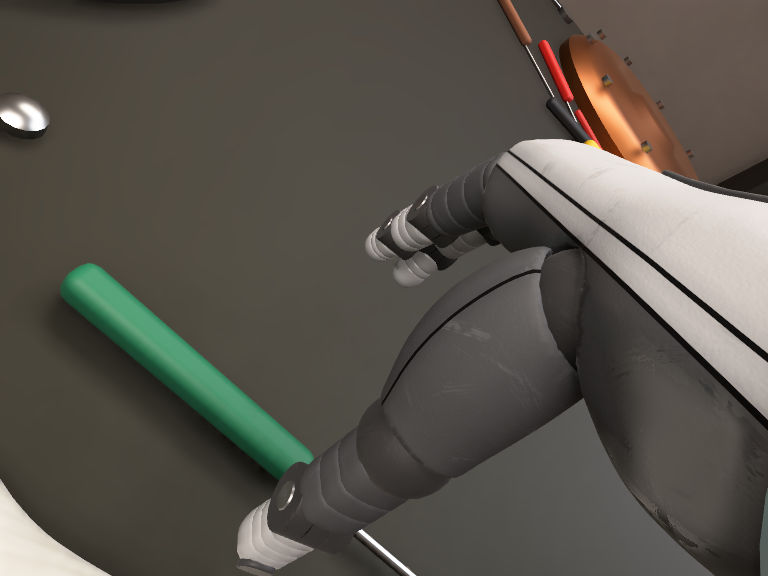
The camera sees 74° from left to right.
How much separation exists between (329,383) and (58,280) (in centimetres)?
13.5

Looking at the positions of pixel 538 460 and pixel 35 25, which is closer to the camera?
pixel 35 25

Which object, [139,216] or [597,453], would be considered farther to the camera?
[597,453]

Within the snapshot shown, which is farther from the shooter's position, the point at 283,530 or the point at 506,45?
the point at 506,45

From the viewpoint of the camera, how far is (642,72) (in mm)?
1815

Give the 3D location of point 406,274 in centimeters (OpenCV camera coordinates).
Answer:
(0.9, -0.6, 21.3)

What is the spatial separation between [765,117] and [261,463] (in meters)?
2.23

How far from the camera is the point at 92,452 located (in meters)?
0.19

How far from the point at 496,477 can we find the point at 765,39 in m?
2.00

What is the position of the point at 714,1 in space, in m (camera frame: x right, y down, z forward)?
(1.056, -0.916, 1.626)

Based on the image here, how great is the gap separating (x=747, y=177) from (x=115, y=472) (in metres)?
2.26

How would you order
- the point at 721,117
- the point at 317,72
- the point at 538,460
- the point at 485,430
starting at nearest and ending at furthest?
the point at 485,430 < the point at 538,460 < the point at 317,72 < the point at 721,117

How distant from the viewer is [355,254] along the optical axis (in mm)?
334

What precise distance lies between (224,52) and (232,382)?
22.3 cm

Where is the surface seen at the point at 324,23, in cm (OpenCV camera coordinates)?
(-5.1, -22.7, 43.6)

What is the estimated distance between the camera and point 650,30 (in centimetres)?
172.4

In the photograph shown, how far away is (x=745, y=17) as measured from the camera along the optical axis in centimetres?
163.2

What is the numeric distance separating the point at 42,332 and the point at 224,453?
8.6 centimetres

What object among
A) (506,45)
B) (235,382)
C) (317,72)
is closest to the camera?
(235,382)

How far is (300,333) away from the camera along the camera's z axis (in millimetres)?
276

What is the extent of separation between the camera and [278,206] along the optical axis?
30.6 cm

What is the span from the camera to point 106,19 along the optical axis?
0.921ft

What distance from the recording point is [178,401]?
21.8cm
